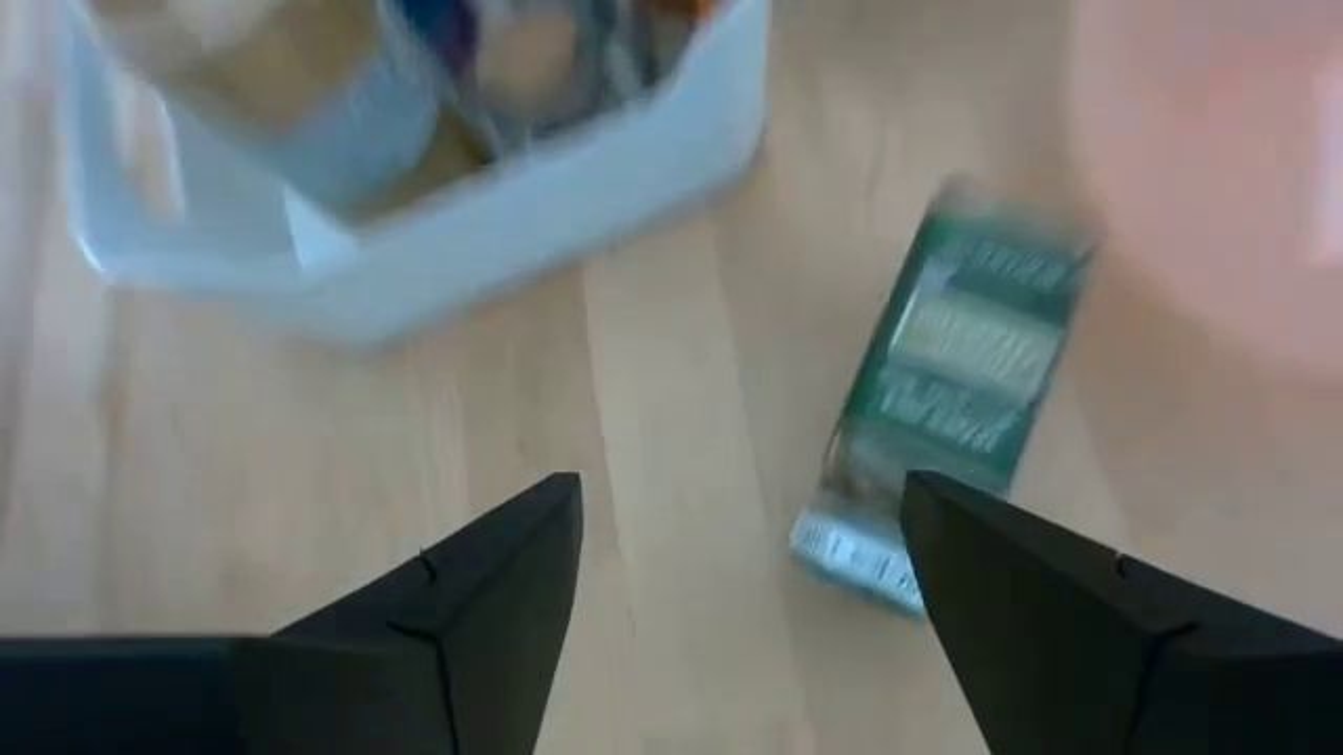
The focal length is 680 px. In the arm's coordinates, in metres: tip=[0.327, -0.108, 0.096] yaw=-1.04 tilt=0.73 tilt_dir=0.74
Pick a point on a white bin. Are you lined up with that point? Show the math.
White bin: pixel (347, 284)
Where the gripper would land if it went straight down: (772, 557)
Offset right in the image ~ -0.116 m
Offset up in the image ~ 0.075 m
Image right, in the arm's axes = (cos(yaw), sin(yaw)) = (cos(-1.04), sin(-1.04)) = (0.506, -0.862)
Image up, in the arm's axes = (-sin(yaw), cos(yaw)) = (0.862, 0.506)
Move = offset right * image right + offset up * image up = -0.116 * (0.506, -0.862) + 0.075 * (0.862, 0.506) = (0.006, 0.138) m
Target = tip + move = (0.327, -0.108) + (0.006, 0.138) = (0.333, 0.030) m
Length of the move = sqrt(0.006**2 + 0.138**2) = 0.138 m
Lined up (within 0.02 m)? 0.138 >= 0.02, so no
